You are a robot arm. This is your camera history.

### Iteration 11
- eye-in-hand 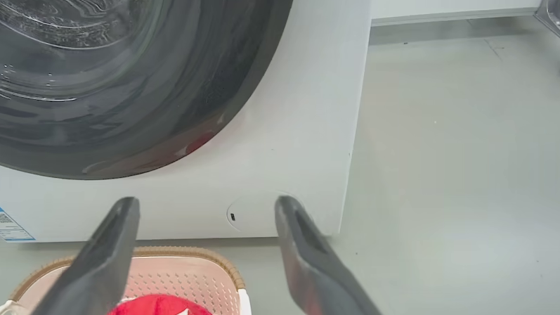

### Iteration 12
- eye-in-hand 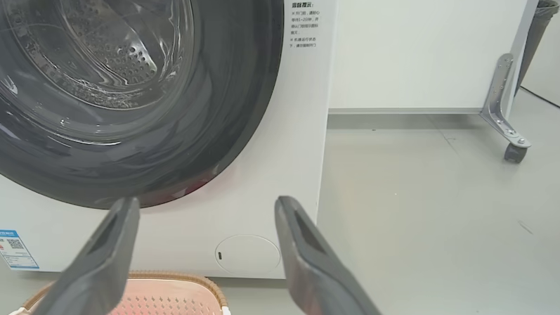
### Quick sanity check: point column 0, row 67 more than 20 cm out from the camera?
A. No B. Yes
B. Yes

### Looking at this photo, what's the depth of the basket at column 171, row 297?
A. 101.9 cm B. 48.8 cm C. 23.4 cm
B. 48.8 cm

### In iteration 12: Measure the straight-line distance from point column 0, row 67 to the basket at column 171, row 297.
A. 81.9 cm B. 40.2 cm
B. 40.2 cm

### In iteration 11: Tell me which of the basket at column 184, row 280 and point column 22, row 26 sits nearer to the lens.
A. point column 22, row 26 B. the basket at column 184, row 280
A. point column 22, row 26

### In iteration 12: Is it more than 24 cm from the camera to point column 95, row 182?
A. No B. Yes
B. Yes

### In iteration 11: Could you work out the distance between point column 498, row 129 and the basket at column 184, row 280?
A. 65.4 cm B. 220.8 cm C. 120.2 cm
A. 65.4 cm

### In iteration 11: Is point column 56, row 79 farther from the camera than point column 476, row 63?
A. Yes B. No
B. No

